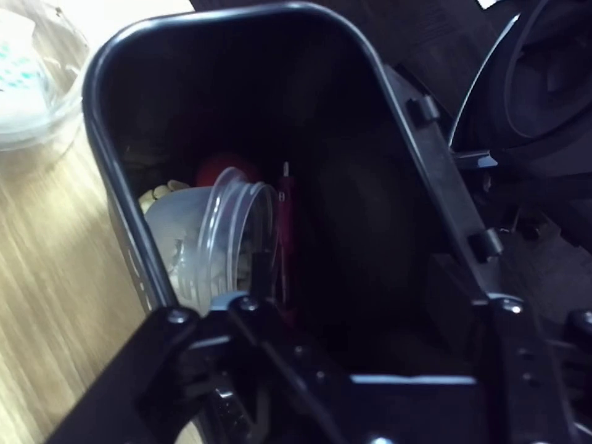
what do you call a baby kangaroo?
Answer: a joey
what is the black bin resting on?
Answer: the black bin is on a light wooden surface.
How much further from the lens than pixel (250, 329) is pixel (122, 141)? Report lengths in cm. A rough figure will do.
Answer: 10 centimeters
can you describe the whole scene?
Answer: a black gripper reaches over a deep black bin with a clear plastic container, a slim dark red or magenta item and something round and red inside. the bin is on a light wood surface, with another clear container at the left. more dark objects are on the right.
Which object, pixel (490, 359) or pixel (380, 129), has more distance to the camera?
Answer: pixel (380, 129)
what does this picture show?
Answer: it shows a view down into a black bin holding a clear plastic container and a few other items, with a black gripper at the bottom edge.
